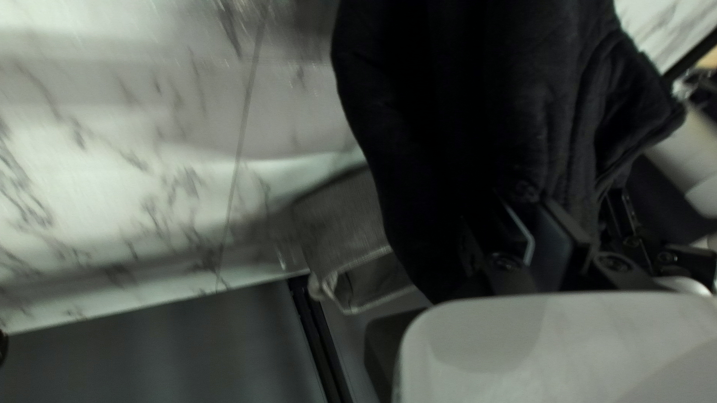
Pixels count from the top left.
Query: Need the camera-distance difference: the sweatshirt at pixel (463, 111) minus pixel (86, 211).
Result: -0.228m
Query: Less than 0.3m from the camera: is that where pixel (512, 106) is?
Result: Yes
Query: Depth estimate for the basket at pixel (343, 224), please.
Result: 0.466m
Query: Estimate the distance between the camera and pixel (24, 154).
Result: 0.308m
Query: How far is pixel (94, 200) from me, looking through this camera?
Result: 0.379m
